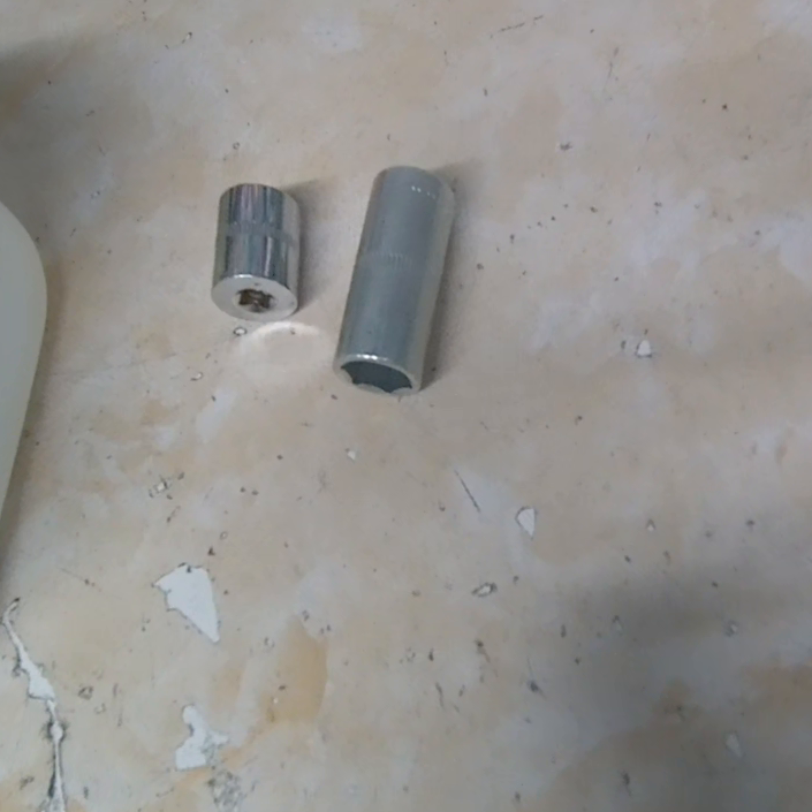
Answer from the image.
Operator: Could you tell me the width of the short socket at pixel (256, 219)?
Robot: 1.9 cm
Operator: how far away is the short socket at pixel (256, 219) from the camera in this shot
Robot: 18.3 cm
